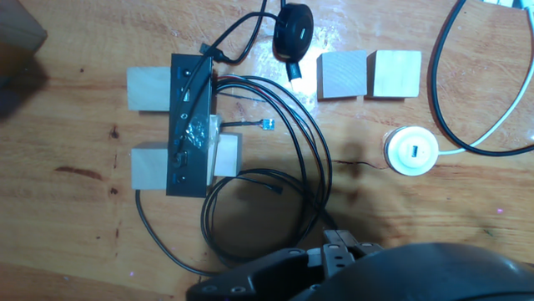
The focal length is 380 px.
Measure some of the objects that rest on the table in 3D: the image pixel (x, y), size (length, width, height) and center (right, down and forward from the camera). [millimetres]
wooden block: [229, 153], [46, 26, 51], [-44, 2, 452] mm

